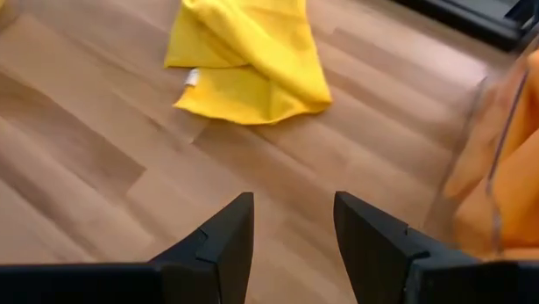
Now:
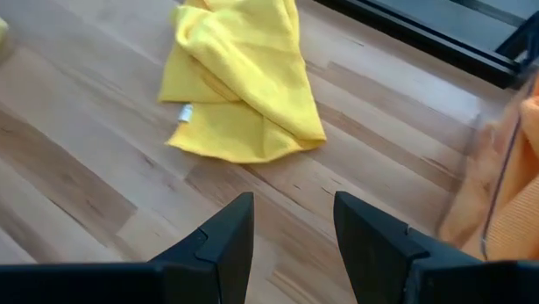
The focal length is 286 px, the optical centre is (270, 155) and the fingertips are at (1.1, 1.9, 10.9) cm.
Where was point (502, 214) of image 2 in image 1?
[505, 167]
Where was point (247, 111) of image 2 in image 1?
[254, 75]
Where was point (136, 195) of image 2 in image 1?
[144, 157]
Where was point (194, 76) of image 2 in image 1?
[200, 41]
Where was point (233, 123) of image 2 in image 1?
[240, 87]
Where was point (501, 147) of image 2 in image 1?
[505, 106]
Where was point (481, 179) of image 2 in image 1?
[485, 137]
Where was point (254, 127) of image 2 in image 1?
[261, 91]
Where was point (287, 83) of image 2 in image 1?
[294, 48]
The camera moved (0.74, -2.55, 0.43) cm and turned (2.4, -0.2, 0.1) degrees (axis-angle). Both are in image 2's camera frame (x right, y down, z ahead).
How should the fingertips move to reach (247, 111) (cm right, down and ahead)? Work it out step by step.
Same point in image 1: (254, 75)
Lens distortion: small
Corrected for the turn = (254, 75) rotated by (-2.4, 0.2, -0.1) degrees = (255, 88)
Disparity in y = 88 − 111 = -23 px
Pixels from centre = 88 − 155 = -67 px
Depth = (focal length × move down − pixels from centre × move ahead) / disparity = (286 × (-2.55) − (-67) × 0.43) / (-23) = (-729.3 − (-28.81)) / (-23) = -700.49 / (-23) = 30.5 cm
Right of the camera = (x − centre x) × depth / focal length = (247 − 270) × 30.5 / 286 = -2.5 cm
Down from the camera = (y − centre y) × depth / focal length = (111 − 155) × 30.5 / 286 = -4.7 cm
Offset = (right, down, depth) − fingertips = (-2.5, -4.7, 30.5) − (1.1, 1.9, 10.9) = (-3.6, -6.6, 19.6) cm
If I closed now, would that point be between the fingertips? no
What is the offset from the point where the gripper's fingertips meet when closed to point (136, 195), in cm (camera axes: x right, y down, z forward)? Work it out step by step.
Same point in image 1: (144, 157)
Lens distortion: small
Corrected for the turn = (144, 157) rotated by (-2.4, 0.2, -0.1) degrees = (145, 169)
Disparity in y = 169 − 195 = -26 px
Pixels from centre = 169 − 155 = 14 px
Depth = (focal length × move down − pixels from centre × move ahead) / disparity = (286 × (-2.55) − 14 × 0.43) / (-26) = (-729.3 − 6.02) / (-26) = -735.32 / (-26) = 28.3 cm
Right of the camera = (x − centre x) × depth / focal length = (136 − 270) × 28.3 / 286 = -13.3 cm
Down from the camera = (y − centre y) × depth / focal length = (195 − 155) × 28.3 / 286 = 4.0 cm
Offset = (right, down, depth) − fingertips = (-13.3, 4.0, 28.3) − (1.1, 1.9, 10.9) = (-14.4, 2.1, 17.4) cm
If I closed now, would that point be between the fingertips? no
